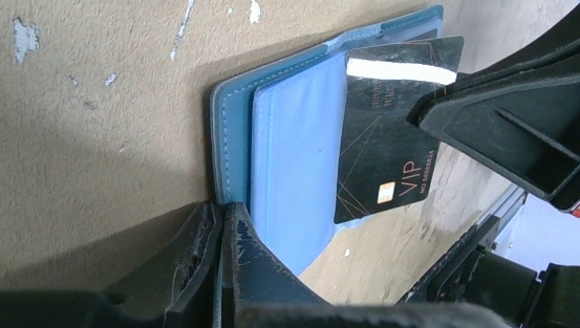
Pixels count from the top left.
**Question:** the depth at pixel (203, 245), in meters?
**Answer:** 0.103

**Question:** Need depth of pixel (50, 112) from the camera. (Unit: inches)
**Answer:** 3.8

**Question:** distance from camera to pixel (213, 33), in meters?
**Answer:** 0.128

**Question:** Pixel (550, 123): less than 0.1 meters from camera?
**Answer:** No

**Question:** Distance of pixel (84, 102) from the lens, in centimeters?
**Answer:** 10.3

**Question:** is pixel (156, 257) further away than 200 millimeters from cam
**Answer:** No

